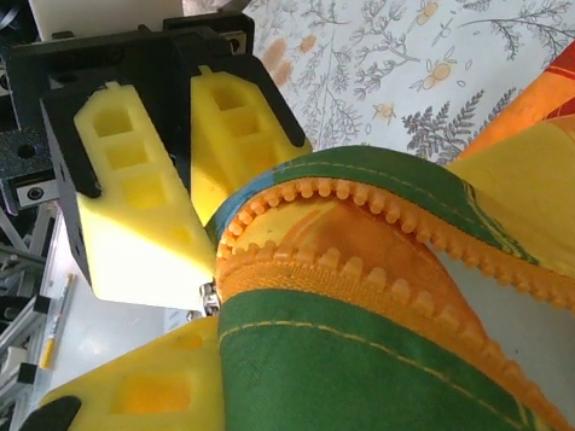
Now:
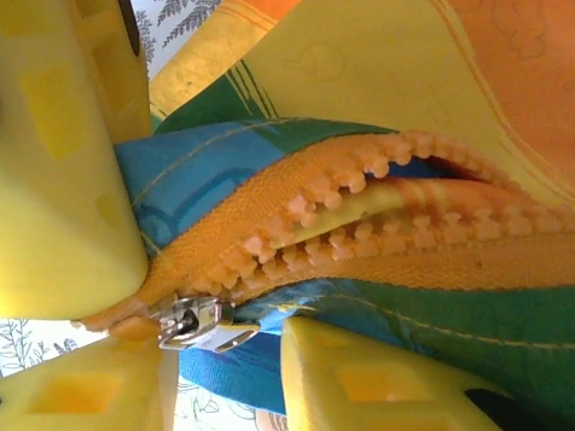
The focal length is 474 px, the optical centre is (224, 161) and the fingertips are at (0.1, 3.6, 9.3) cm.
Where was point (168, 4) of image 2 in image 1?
[418, 153]
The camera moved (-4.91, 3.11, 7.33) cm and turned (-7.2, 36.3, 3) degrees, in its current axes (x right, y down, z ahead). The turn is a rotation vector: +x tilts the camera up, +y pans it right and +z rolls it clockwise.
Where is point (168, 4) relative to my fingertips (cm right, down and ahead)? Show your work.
In image 1: (418, 153)
Lens distortion: small
Corrected for the turn = (418, 153) rotated by (7.2, -36.3, -3) degrees = (103, 91)
Parallax in y = 91 - 4 = 87 px
Pixels from centre = 91 - 161 = -70 px
Depth = (focal length × move down - pixels from centre × move ahead) / parallax = (474 × 3.11 - (-70) × 7.33) / 87 = (1474.14 - (-513.1)) / 87 = 1987.24 / 87 = 22.8 cm
Right of the camera = (x - centre x) × depth / focal length = (168 - 224) × 22.8 / 474 = -2.7 cm
Down from the camera = (y - centre y) × depth / focal length = (4 - 161) × 22.8 / 474 = -7.6 cm
Offset = (right, down, depth) - fingertips = (-2.7, -7.6, 22.8) - (0.1, 3.6, 9.3) = (-2.8, -11.2, 13.5) cm
Between the fingers? no
